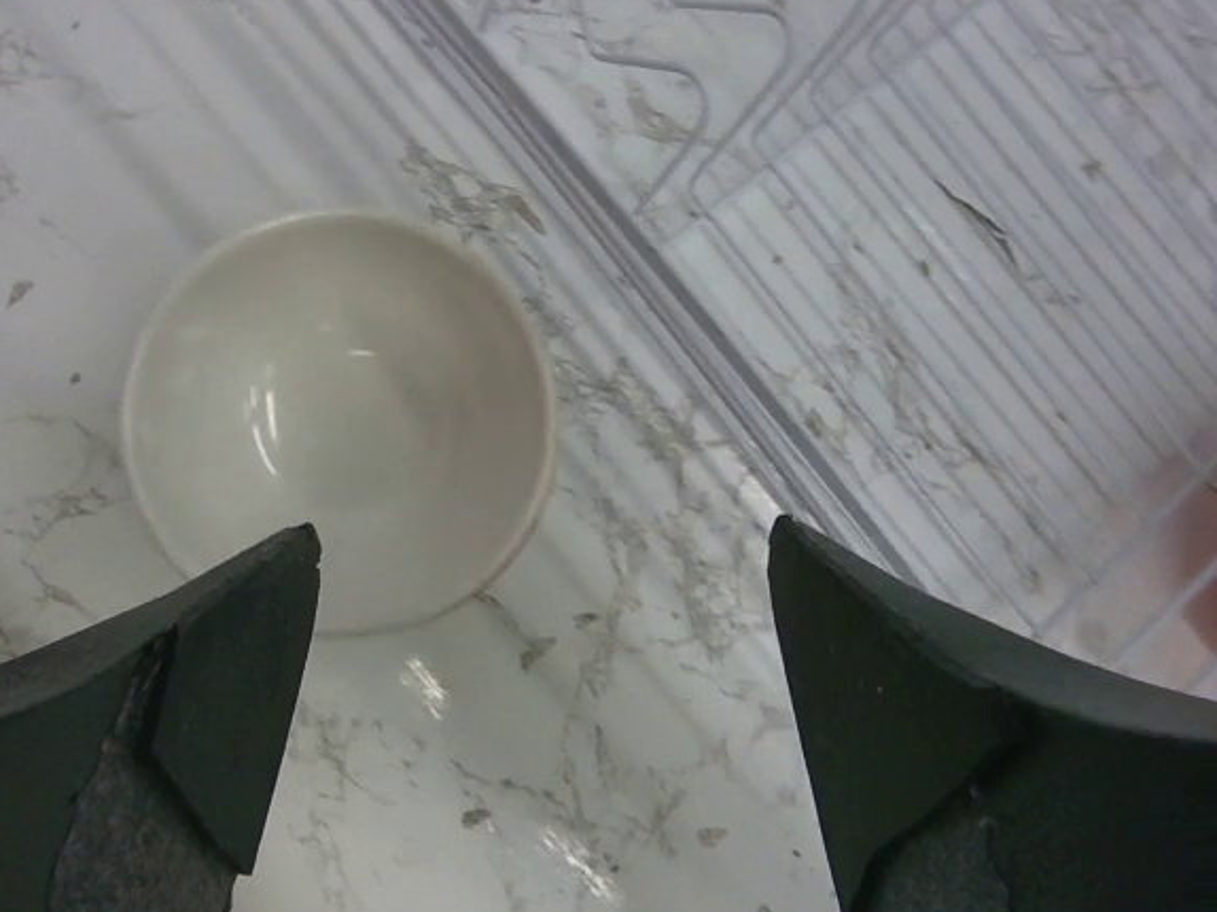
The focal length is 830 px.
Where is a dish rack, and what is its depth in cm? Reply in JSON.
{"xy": [889, 168], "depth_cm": 32.9}
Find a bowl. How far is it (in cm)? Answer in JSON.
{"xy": [342, 374], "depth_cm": 30.4}
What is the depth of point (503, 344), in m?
0.257
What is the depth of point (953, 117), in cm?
33.3
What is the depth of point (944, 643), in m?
0.088
